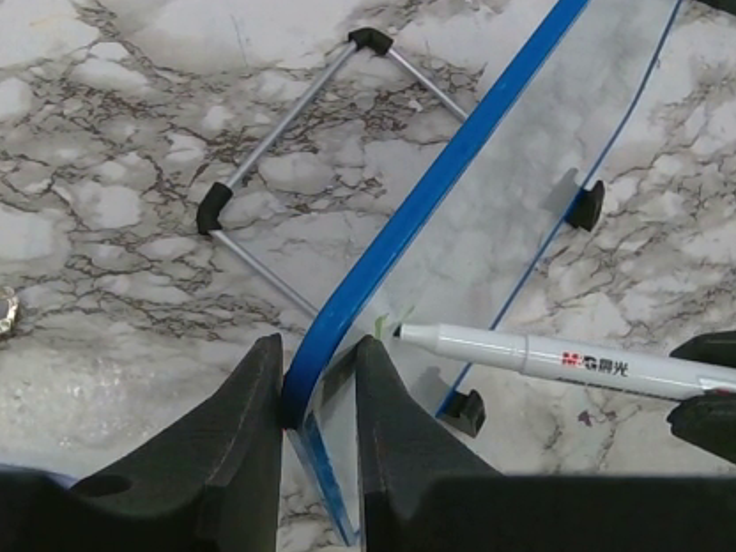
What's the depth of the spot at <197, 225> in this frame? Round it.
Somewhere near 33 centimeters.
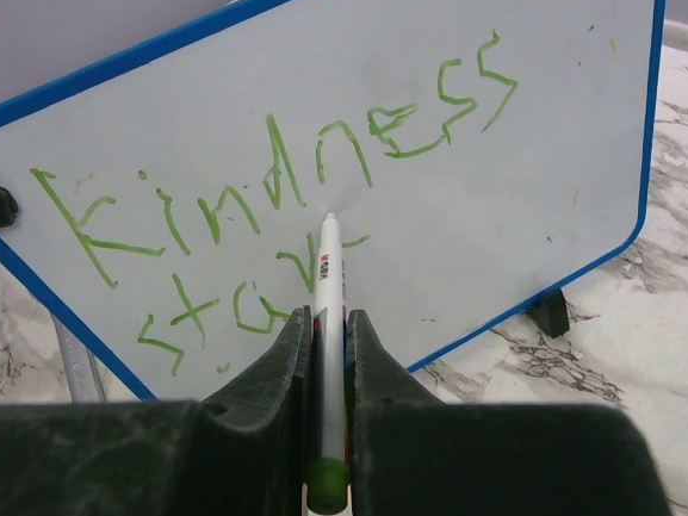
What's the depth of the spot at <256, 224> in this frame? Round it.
Somewhere near 20 centimeters.
